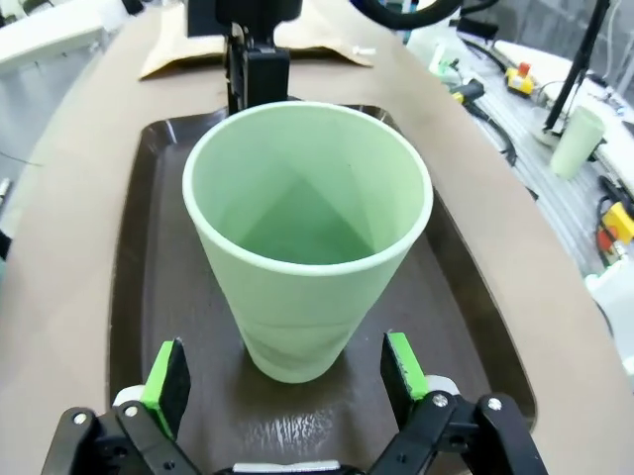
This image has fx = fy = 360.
spatial distance the pale green cup at (306, 237) to the spot at (182, 23) = 668mm
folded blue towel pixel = folded blue towel not visible
